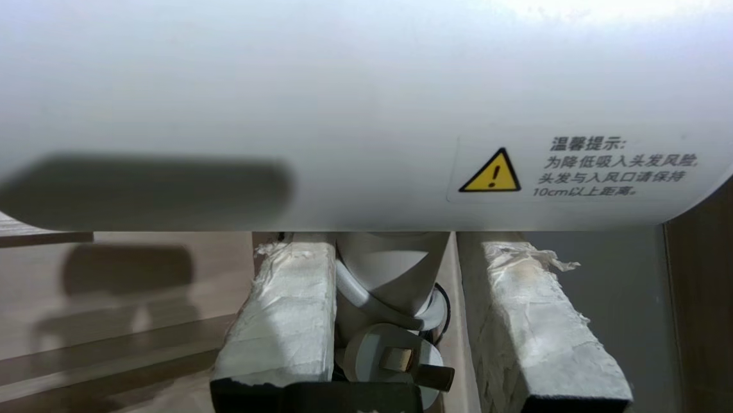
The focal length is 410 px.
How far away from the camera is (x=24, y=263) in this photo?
535mm

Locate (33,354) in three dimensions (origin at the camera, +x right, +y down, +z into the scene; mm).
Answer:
(-438, 194, 532)

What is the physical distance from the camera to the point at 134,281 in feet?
2.005

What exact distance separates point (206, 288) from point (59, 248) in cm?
21.0

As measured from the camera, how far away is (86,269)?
57.6 cm

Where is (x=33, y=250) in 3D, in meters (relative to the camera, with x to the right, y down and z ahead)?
(-0.443, 0.059, 0.541)

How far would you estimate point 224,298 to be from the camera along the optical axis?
691 mm

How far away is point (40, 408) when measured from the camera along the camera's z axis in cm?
42.9

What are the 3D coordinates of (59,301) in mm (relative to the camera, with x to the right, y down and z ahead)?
(-418, 129, 554)

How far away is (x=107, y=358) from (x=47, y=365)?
0.065 m

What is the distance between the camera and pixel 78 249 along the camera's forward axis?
571mm

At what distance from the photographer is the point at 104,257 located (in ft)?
1.935

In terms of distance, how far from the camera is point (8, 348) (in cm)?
51.7

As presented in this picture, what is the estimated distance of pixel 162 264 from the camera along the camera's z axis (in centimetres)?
63.6
